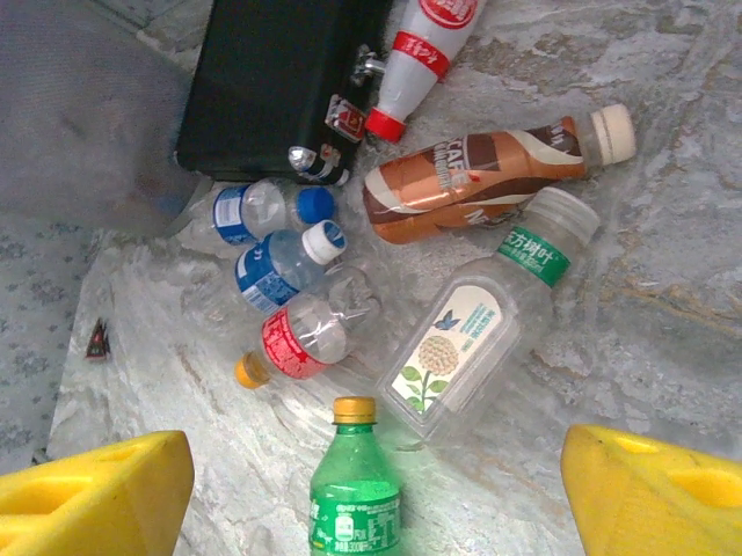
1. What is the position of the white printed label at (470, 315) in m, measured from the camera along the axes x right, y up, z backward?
0.054, -0.021, -0.251
